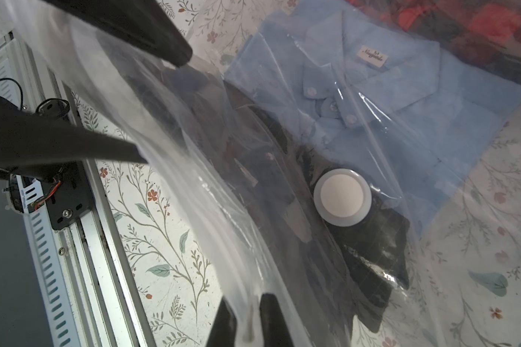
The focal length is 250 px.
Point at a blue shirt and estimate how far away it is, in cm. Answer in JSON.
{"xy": [404, 118], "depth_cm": 28.5}
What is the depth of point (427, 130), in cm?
27.8
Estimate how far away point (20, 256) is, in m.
0.383
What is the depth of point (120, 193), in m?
0.366
